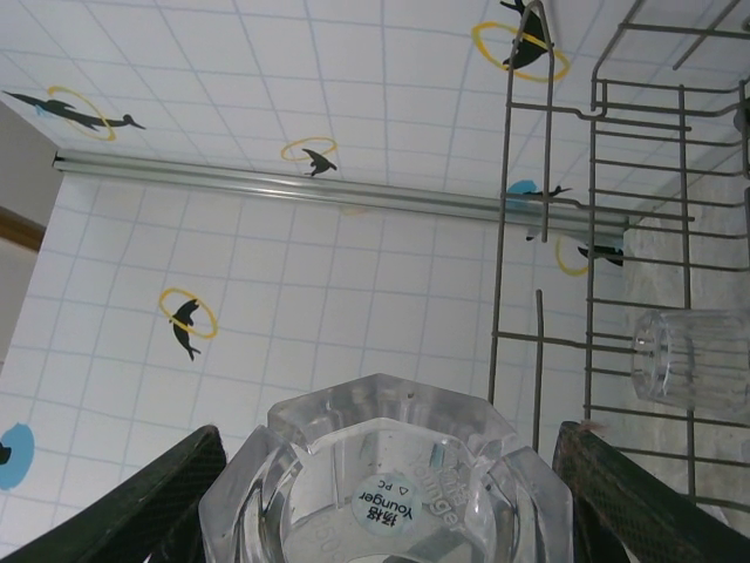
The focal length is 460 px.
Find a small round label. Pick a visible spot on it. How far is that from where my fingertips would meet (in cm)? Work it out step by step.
Where the fingertips would meet: pixel (389, 449), depth: about 9.5 cm
Small round label: pixel (387, 503), depth: about 8.8 cm
Ahead = object depth - fingertip depth = 8.8 - 9.5 = -0.7 cm
Right of the fingertips: about -0.1 cm
Down from the fingertips: about 0.8 cm
Total distance = sqrt(ahead^2 + right^2 + down^2) = sqrt((-0.7)^2 + (-0.1)^2 + 0.8^2) = 1.1 cm
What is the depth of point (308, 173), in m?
0.743
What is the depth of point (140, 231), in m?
0.774
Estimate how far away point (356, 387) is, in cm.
10.3
